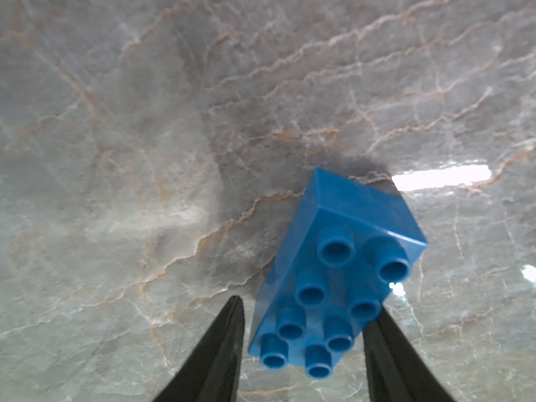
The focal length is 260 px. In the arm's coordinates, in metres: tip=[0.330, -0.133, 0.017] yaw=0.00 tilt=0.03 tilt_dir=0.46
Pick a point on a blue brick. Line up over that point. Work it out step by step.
Blue brick: pixel (349, 240)
Going straight down, the gripper lands at: (299, 313)
Gap right in the picture ≈ 0.011 m
Gap up in the picture ≈ 0.045 m
Picture right, in the arm's axes = (cos(yaw), sin(yaw)) = (cos(0.00), sin(0.00)) = (1.000, 0.000)
Picture up, in the arm's axes = (-sin(yaw), cos(yaw)) = (0.000, 1.000)
Move = gap right · picture right + gap up · picture up = 0.011 · (1.000, 0.000) + 0.045 · (0.000, 1.000) = (0.011, 0.045) m
Target = tip + move = (0.330, -0.133) + (0.011, 0.045) = (0.341, -0.088) m
Distance to move = √(0.011² + 0.045²) = 0.046 m
Lined up already (within 0.02 m)? 0.046 ≥ 0.02, so no
